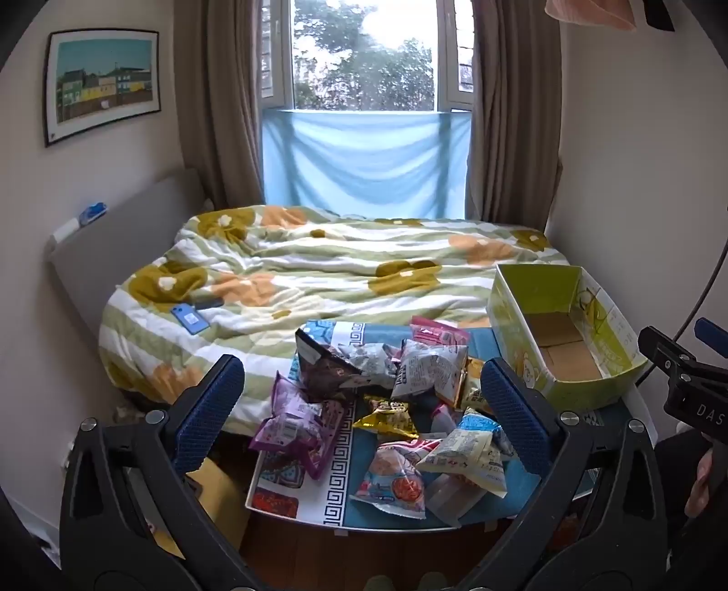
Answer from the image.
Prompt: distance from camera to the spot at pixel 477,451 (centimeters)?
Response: That's 24.1 centimeters.

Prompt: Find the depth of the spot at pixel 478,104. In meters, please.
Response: The camera is 1.098 meters from the spot at pixel 478,104.

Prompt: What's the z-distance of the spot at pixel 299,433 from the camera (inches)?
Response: The spot at pixel 299,433 sits about 11.9 inches away.

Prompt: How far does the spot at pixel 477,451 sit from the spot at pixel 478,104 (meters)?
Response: About 1.417 meters, straight-line.

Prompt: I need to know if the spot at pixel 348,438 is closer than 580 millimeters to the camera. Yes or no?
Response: Yes

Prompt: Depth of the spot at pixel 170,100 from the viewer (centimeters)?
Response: The depth is 101.0 centimeters.

